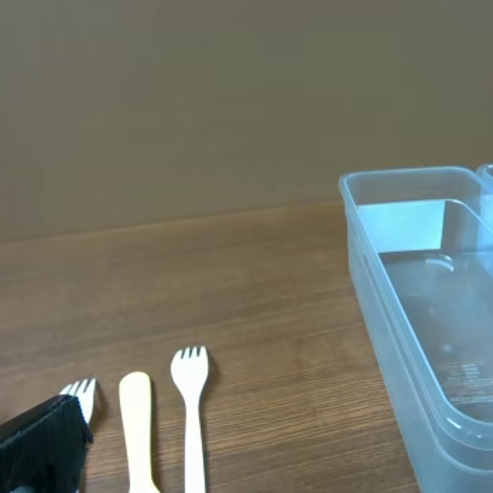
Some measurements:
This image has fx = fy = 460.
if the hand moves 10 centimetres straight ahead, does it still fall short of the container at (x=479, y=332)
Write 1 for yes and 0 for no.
1

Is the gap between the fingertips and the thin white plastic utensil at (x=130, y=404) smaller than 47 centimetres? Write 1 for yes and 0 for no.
1

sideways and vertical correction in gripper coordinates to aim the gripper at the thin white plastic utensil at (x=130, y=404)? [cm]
12.5 centimetres left, 16.7 centimetres down

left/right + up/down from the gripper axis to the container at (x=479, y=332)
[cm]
14.6 centimetres right, 15.4 centimetres down

